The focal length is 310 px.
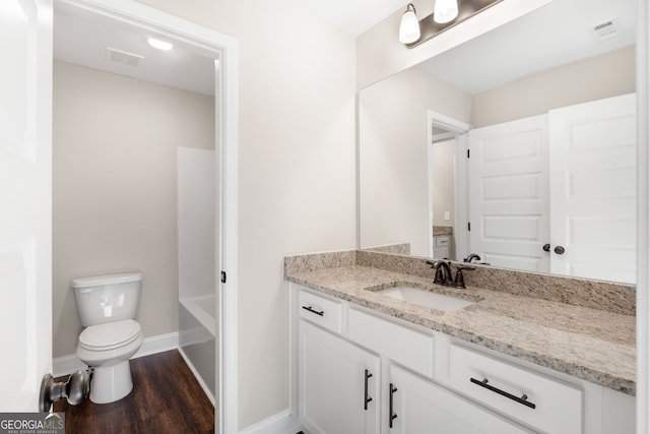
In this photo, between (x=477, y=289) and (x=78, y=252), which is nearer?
(x=477, y=289)

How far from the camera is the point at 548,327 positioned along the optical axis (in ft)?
3.15

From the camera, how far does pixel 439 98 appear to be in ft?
5.51

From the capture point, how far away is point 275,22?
5.56ft

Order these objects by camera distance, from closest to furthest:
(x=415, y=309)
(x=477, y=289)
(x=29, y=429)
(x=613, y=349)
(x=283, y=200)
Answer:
(x=29, y=429) → (x=613, y=349) → (x=415, y=309) → (x=477, y=289) → (x=283, y=200)

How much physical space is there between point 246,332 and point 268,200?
0.70 metres

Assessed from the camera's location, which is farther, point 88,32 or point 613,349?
point 88,32

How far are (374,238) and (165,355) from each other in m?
2.11

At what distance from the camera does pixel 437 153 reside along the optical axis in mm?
1721

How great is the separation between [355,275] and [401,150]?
83 cm

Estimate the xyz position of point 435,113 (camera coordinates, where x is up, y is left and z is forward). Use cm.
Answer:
(57, -61, 170)

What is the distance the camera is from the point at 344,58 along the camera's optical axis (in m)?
2.03

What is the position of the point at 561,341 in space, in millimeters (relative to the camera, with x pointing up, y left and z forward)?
(-346, -659, 860)

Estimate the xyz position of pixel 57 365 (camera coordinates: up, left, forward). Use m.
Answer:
(-1.11, 2.01, 2.31)

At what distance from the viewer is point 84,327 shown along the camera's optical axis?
2.34 metres

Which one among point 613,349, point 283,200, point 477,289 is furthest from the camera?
point 283,200

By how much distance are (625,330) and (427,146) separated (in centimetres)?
117

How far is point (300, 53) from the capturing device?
1.80 m

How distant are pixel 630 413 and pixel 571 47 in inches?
49.8

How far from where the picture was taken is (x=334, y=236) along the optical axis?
1.98m

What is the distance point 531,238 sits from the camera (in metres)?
1.35

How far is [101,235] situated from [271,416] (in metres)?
1.94

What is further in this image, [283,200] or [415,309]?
[283,200]
